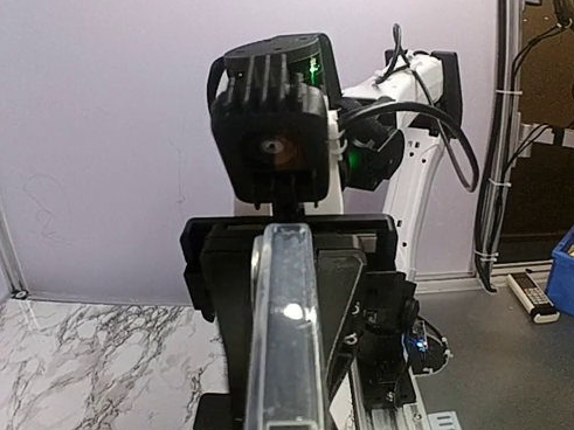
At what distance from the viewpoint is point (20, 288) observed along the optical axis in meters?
0.770

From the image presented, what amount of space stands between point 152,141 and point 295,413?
65.1 cm

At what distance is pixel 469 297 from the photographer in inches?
25.95

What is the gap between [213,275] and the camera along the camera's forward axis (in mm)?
156

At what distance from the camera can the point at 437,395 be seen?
1.521 feet

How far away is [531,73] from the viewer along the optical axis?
0.546m

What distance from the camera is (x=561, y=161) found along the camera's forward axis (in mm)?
2204

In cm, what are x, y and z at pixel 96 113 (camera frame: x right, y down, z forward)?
(-33.9, -18.1, 63.3)

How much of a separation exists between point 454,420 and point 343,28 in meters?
0.585

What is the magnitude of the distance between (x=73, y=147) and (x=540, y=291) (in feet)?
2.992

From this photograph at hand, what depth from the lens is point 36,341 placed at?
57.8cm

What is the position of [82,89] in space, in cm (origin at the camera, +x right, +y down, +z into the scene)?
(-36.4, -22.4, 61.5)

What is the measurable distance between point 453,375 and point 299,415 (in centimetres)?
52.2

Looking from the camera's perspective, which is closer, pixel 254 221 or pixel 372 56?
pixel 254 221

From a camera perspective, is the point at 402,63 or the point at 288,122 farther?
the point at 402,63

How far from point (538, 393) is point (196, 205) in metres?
0.631

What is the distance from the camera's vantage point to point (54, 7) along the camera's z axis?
1.820 feet

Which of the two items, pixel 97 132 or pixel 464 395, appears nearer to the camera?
pixel 464 395

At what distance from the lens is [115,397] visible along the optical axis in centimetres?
47.6

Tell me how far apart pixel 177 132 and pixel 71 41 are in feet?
0.862

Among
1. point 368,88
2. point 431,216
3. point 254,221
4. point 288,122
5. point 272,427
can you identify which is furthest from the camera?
point 431,216

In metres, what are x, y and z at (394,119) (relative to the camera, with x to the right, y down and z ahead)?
(0.087, -0.078, 0.307)

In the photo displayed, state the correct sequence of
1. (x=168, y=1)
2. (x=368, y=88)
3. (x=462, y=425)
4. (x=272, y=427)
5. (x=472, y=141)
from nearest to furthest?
(x=272, y=427), (x=368, y=88), (x=462, y=425), (x=168, y=1), (x=472, y=141)
